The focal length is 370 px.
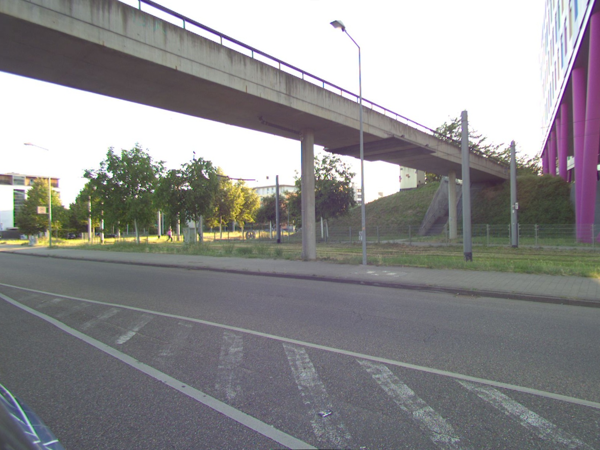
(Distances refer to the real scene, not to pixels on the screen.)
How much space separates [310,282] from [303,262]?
475 centimetres

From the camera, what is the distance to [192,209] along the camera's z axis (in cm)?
2410

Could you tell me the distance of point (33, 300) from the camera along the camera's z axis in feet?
27.5

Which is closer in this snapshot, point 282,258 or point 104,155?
point 282,258

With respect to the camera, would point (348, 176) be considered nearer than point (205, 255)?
No

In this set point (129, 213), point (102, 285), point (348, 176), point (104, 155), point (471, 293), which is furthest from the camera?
point (348, 176)

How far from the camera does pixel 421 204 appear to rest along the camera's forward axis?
135 ft

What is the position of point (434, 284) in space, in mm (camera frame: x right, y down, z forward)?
(3536, 1508, 9699)

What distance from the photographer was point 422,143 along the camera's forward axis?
2284cm

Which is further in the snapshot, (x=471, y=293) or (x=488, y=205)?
(x=488, y=205)

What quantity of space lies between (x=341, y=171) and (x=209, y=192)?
1427 centimetres

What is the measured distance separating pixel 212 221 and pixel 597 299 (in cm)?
5058

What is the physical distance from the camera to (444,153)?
2538 cm

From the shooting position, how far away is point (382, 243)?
27337 millimetres

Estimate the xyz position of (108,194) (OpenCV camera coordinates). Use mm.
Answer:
(-14225, -2177, 28532)

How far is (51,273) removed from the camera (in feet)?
46.3

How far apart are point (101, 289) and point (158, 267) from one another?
6822 mm

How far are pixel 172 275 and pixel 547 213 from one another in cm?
3060

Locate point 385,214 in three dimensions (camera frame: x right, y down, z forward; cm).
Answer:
(990, -116, 4272)

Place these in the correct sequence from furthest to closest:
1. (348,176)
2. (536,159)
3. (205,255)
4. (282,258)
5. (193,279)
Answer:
(536,159)
(348,176)
(205,255)
(282,258)
(193,279)

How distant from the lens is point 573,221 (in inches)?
1152

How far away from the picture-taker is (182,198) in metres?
24.6

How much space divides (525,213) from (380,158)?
16.4 metres
